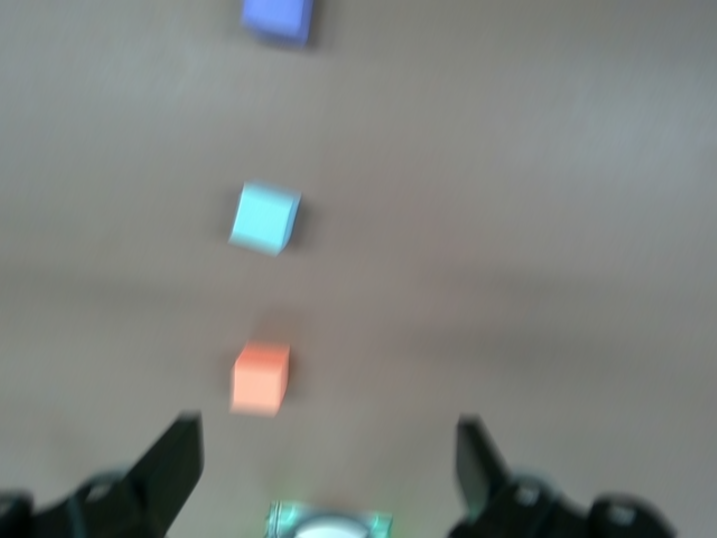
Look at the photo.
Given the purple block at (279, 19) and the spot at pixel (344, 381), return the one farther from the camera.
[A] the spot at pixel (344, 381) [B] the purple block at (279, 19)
A
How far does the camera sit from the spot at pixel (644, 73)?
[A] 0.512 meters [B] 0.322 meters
A
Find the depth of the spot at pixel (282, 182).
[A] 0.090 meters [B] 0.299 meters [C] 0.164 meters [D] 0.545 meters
D
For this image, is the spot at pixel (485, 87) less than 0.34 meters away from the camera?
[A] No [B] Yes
A
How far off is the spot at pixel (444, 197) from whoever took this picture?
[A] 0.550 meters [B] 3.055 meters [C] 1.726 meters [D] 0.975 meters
A
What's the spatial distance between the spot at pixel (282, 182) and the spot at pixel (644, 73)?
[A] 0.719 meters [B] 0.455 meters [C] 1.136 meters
B
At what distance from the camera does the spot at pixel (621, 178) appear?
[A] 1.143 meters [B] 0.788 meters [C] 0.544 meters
C
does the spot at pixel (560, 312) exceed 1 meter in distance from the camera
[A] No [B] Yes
A
